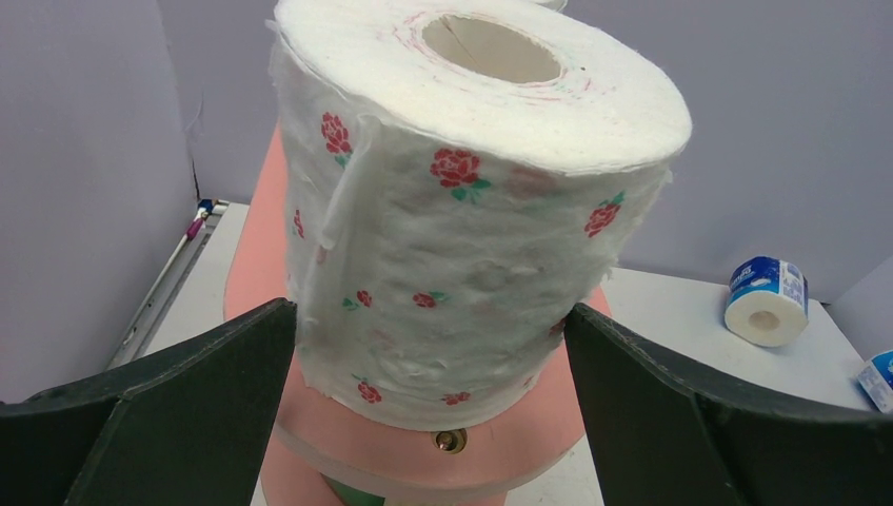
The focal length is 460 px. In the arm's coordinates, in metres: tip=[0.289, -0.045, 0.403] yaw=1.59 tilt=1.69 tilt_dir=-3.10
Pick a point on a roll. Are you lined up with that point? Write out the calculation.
Roll: pixel (488, 131)
Spot straight below the gripper: (428, 310)
Error right in the picture ≈ -0.002 m
Error up in the picture ≈ -0.017 m (measured parallel to the ground, though from here the point appears above the landing spot)
Picture right, in the arm's axes = (cos(yaw), sin(yaw)) = (cos(1.59), sin(1.59)) = (-0.019, 1.000)
Picture up, in the arm's axes = (-sin(yaw), cos(yaw)) = (-1.000, -0.019)
Move = error right × picture right + error up × picture up = -0.002 × (-0.019, 1.000) + (-0.017) × (-1.000, -0.019) = (0.017, -0.002) m
New position = tip + move = (0.289, -0.045) + (0.017, -0.002) = (0.306, -0.047) m
Length of the move = √(0.017² + (-0.002)²) = 0.017 m
Lined up (within 0.02 m)? 0.017 < 0.02, so yes
